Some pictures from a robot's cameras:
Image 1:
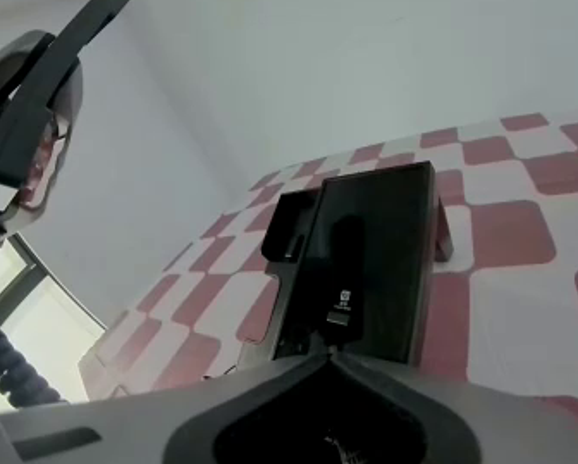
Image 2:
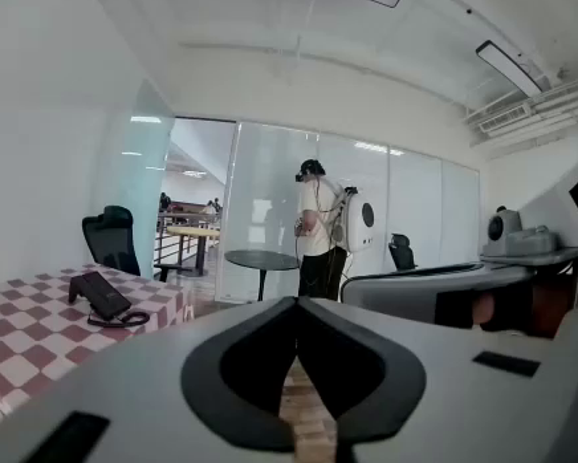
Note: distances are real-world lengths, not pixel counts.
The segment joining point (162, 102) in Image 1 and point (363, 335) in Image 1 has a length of 165.0 cm.
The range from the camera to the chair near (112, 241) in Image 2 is 123.5 cm.
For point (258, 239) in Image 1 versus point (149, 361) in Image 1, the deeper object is point (258, 239) in Image 1.
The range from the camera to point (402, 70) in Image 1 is 77.9 cm.
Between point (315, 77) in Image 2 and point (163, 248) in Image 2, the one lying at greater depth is point (163, 248) in Image 2.
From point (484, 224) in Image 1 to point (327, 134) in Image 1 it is 99.5 cm.
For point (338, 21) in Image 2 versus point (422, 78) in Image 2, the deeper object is point (422, 78) in Image 2.
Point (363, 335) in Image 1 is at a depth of 11.3 cm.
